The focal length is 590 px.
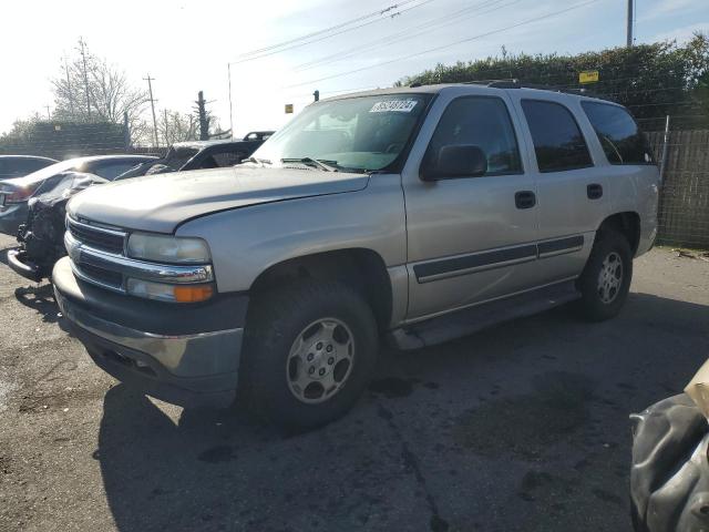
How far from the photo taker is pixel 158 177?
12.5 ft

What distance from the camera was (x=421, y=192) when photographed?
3.60 metres

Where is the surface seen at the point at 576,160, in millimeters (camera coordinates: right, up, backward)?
(1830, 872, -4859)

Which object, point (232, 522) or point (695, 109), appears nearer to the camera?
point (232, 522)

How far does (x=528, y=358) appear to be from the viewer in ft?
14.9

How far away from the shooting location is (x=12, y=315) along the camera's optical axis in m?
5.63

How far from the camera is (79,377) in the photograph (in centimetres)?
415

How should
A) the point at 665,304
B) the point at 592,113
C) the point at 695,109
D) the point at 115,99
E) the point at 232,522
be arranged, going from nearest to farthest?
the point at 232,522 < the point at 592,113 < the point at 665,304 < the point at 695,109 < the point at 115,99

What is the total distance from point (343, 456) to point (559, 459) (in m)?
1.13

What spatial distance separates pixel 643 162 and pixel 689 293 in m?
1.99

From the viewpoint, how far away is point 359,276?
11.7 feet

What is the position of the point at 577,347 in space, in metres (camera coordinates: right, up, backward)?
(1.82, -0.66, -4.80)

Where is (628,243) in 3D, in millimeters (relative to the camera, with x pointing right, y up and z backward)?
(2594, 215, -5578)

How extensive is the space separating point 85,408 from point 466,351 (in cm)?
277

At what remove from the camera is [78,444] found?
10.6 ft

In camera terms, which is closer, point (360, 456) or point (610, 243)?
point (360, 456)

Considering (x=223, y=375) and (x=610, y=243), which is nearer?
(x=223, y=375)

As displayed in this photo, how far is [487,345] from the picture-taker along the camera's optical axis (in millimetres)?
4844

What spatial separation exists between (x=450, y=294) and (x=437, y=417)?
814 mm

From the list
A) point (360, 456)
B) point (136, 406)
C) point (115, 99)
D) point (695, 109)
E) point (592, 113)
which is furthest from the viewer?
point (115, 99)

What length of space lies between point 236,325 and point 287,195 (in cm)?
75

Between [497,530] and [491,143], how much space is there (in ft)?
8.70

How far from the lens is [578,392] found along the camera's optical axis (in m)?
3.92
